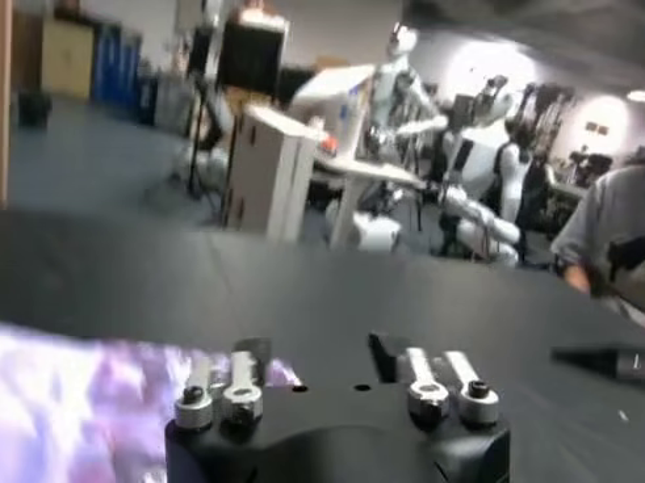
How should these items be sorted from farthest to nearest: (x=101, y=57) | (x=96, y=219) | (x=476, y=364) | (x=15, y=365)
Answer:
1. (x=101, y=57)
2. (x=96, y=219)
3. (x=476, y=364)
4. (x=15, y=365)

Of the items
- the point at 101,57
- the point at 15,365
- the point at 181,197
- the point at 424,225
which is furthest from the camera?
the point at 101,57

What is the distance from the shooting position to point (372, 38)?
20.498ft

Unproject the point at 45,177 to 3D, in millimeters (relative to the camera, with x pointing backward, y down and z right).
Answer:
(-2991, -455, -1985)

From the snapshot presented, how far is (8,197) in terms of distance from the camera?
2.51 m

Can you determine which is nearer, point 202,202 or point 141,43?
point 202,202

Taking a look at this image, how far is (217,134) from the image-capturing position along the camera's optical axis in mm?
3799

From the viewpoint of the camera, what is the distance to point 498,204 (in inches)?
80.39

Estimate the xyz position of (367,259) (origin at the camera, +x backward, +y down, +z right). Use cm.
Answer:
(-65.9, 2.7, 6.7)

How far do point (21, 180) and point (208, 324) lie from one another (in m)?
3.14

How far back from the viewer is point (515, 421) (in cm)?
37.7

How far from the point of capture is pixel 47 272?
398 millimetres

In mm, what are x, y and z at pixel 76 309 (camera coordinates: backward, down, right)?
(-360, 58, -211)

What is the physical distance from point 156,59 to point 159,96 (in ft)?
2.74

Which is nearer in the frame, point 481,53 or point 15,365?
point 15,365

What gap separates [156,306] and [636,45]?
22.833ft

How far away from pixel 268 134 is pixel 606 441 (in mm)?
1242

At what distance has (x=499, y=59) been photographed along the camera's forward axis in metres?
6.05

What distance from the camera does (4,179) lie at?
1761 millimetres

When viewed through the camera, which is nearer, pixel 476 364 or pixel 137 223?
pixel 476 364

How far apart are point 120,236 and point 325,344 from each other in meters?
0.28

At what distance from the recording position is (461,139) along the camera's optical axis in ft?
7.08

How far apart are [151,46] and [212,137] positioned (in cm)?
325.6
